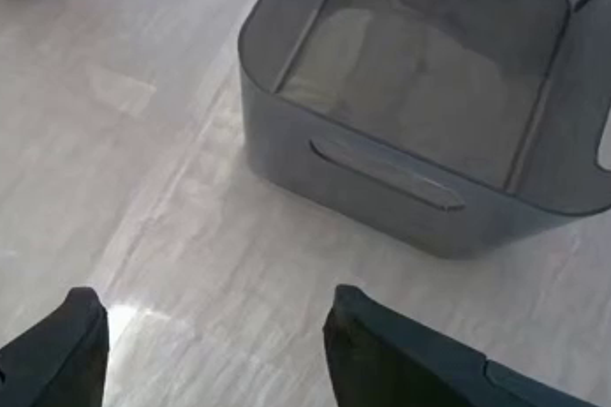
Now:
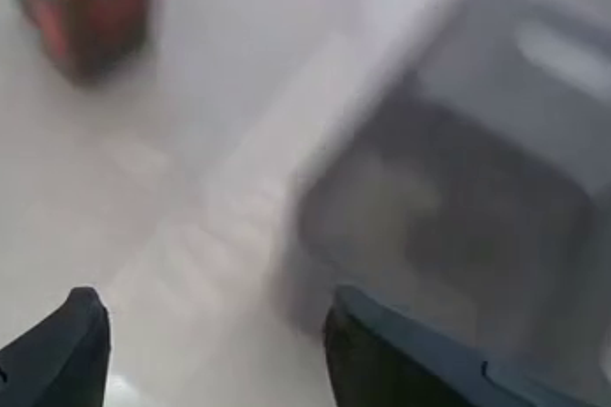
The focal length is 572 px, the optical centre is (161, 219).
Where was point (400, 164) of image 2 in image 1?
[362, 0]
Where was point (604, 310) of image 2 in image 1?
[593, 96]
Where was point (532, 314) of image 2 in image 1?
[521, 123]
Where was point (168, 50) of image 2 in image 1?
out of view
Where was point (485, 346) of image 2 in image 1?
[477, 165]
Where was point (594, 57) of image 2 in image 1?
out of view
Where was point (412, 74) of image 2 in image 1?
out of view
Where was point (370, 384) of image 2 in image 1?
on the gripper
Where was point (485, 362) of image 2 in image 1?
on the gripper
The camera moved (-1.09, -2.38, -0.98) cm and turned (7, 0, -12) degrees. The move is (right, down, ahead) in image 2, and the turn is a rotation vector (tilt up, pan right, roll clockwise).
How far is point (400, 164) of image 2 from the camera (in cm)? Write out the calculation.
Same point in image 1: (362, 0)
Lens distortion: small
Corrected for the turn = (362, 0) rotated by (-7, 0, 12) degrees = (388, 121)
Parallax in y = 121 − 164 = -43 px
Pixels from centre = 121 − 219 = -98 px
Depth = (focal length × move down − pixels from centre × move ahead) ÷ parallax = (572 × (-2.38) − (-98) × (-0.98)) ÷ (-43) = (-1361.36 − 96.04) ÷ (-43) = -1457.4 ÷ (-43) = 33.9 cm
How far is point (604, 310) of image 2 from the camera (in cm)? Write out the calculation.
Same point in image 1: (593, 96)
Lens distortion: too large to triangulate
Depth ≈ 24.8 cm
